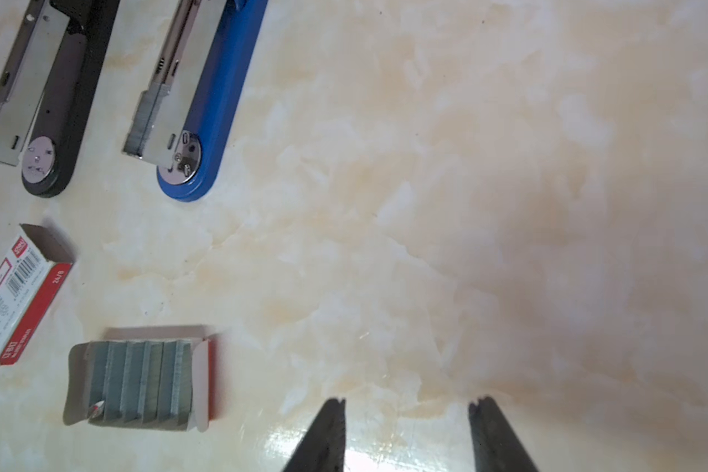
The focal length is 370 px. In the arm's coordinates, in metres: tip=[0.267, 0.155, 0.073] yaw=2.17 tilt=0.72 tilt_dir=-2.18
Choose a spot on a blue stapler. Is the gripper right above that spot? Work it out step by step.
Blue stapler: at (185, 110)
Spot straight below the gripper: (448, 366)
Offset right in the picture ≈ -0.130 m
Offset up in the picture ≈ 0.115 m
Picture right, in the arm's axes = (cos(yaw), sin(yaw)) = (cos(2.17), sin(2.17)) = (-0.564, 0.826)
Picture up, in the arm's axes = (-sin(yaw), cos(yaw)) = (-0.826, -0.564)
Move = offset right × picture right + offset up × picture up = -0.130 × (-0.564, 0.826) + 0.115 × (-0.826, -0.564) = (-0.022, -0.172) m
Target = tip + move = (0.267, 0.155) + (-0.022, -0.172) = (0.245, -0.017) m
Length of the move = √((-0.022)² + (-0.172)²) = 0.173 m
Lined up (within 0.02 m)? 0.173 ≥ 0.02, so no
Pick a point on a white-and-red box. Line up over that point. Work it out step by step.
White-and-red box: at (34, 267)
Spot straight below the gripper: (448, 366)
Offset right in the picture ≈ -0.242 m
Offset up in the picture ≈ 0.043 m
Picture right, in the arm's axes = (cos(yaw), sin(yaw)) = (cos(2.17), sin(2.17)) = (-0.564, 0.826)
Picture up, in the arm's axes = (-sin(yaw), cos(yaw)) = (-0.826, -0.564)
Move = offset right × picture right + offset up × picture up = -0.242 × (-0.564, 0.826) + 0.043 × (-0.826, -0.564) = (0.101, -0.224) m
Target = tip + move = (0.267, 0.155) + (0.101, -0.224) = (0.368, -0.069) m
Length of the move = √(0.101² + (-0.224)²) = 0.246 m
Lined up before moving (within 0.02 m)? 0.246 ≥ 0.02, so no
